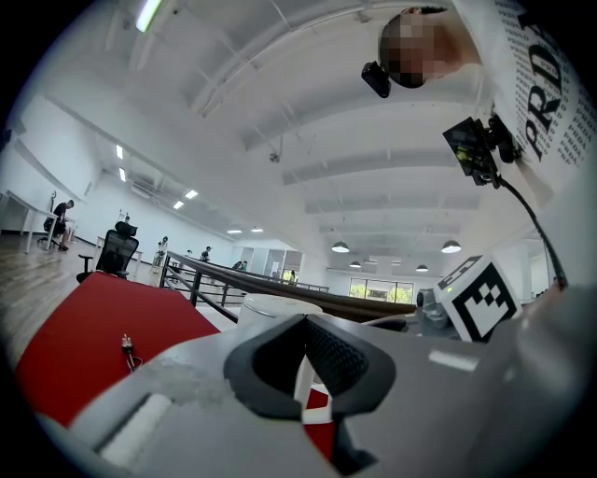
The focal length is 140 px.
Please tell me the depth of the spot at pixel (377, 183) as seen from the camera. 298.4 cm.
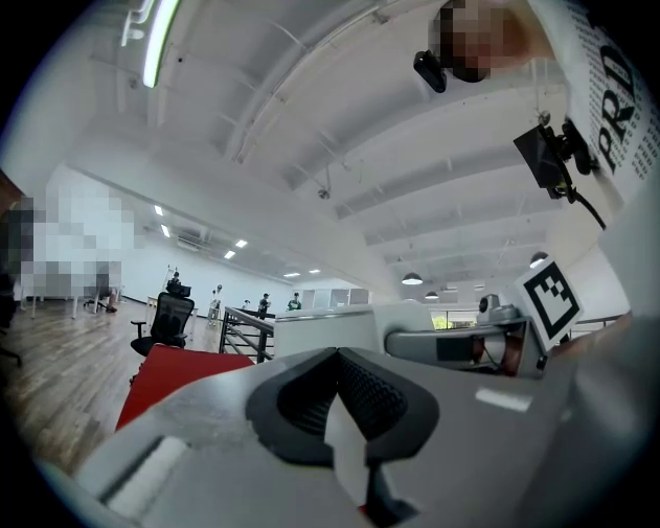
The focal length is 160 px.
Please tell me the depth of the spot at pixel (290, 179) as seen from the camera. 280.3 cm.
